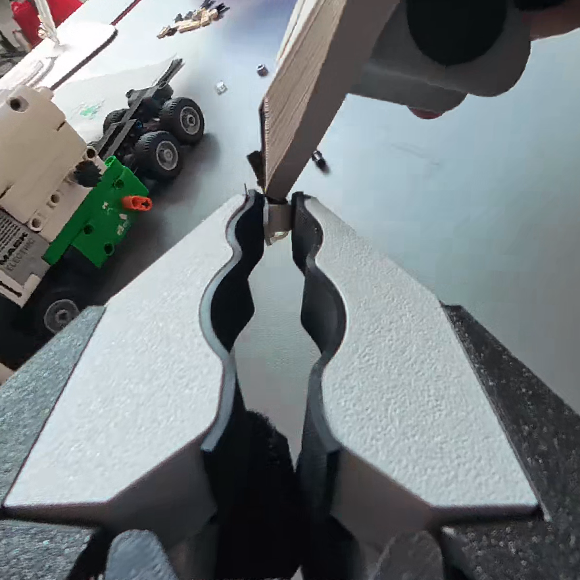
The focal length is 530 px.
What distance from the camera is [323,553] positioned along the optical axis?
0.160 meters

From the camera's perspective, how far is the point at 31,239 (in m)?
0.248

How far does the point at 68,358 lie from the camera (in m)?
0.085

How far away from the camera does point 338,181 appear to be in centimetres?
25.9

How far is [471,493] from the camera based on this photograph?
0.222ft

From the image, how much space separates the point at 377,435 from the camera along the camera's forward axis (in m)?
0.074

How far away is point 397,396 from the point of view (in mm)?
80

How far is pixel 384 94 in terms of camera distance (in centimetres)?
15.7
